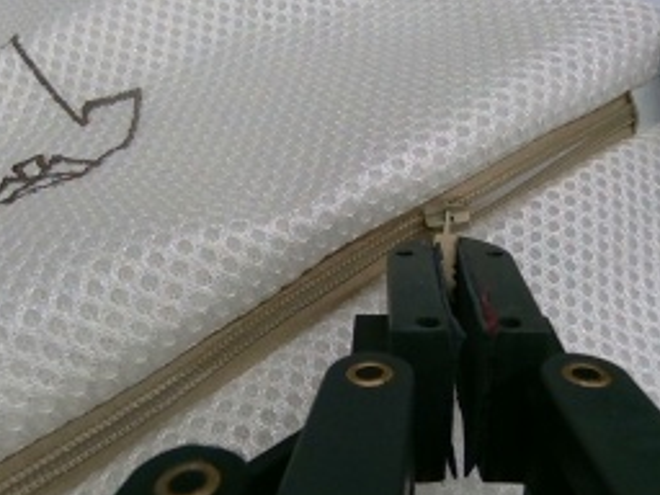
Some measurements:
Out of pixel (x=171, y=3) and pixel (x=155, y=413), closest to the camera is pixel (x=155, y=413).
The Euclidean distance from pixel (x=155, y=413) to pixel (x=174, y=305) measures 2 centimetres.
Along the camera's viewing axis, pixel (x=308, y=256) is 11 centimetres out.
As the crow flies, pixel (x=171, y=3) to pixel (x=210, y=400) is 14 centimetres.
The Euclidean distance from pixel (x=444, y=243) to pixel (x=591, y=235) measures 4 centimetres.
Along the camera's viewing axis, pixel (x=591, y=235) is 13 centimetres out.
